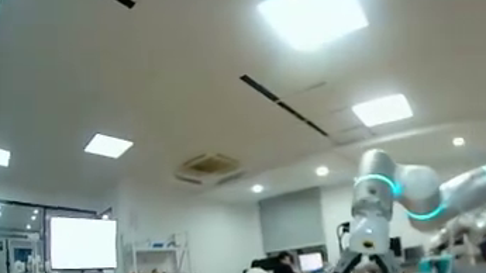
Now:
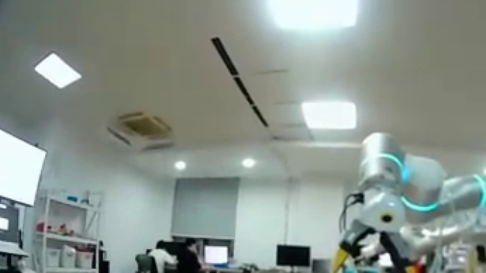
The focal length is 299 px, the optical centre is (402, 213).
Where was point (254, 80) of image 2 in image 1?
[297, 100]
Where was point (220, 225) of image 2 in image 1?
[310, 233]
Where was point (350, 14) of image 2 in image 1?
[359, 17]
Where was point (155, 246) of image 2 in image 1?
[250, 266]
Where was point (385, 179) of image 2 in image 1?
[368, 203]
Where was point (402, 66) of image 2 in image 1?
[432, 47]
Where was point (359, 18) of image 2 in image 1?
[370, 16]
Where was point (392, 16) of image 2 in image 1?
[399, 4]
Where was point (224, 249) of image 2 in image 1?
[318, 255]
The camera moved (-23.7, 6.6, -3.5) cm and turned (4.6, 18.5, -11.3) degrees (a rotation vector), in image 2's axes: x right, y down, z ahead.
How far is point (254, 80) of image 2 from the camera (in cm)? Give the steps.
Same point in image 1: (297, 100)
Lens distortion: too large to triangulate
Depth ≈ 245.1 cm
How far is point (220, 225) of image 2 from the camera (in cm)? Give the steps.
Same point in image 1: (310, 233)
Lens distortion: too large to triangulate
Depth ≈ 448.2 cm
